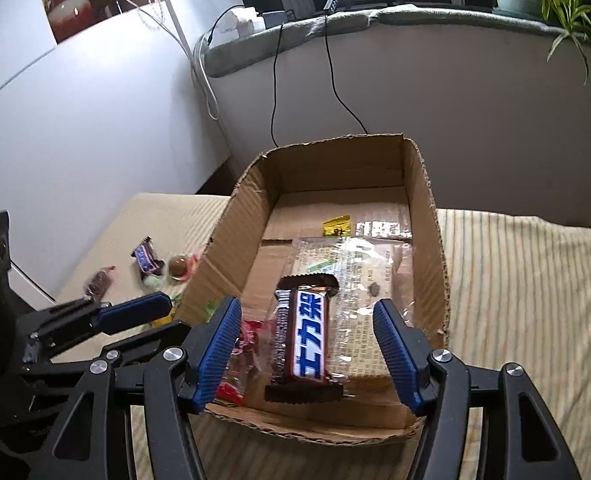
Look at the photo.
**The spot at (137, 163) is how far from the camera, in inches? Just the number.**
19.9

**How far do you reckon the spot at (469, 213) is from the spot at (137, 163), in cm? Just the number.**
61.8

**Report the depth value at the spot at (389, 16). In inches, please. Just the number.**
12.4

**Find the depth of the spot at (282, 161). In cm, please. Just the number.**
29.7

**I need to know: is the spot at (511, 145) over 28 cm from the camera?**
yes

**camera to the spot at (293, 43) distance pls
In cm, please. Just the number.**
42.7

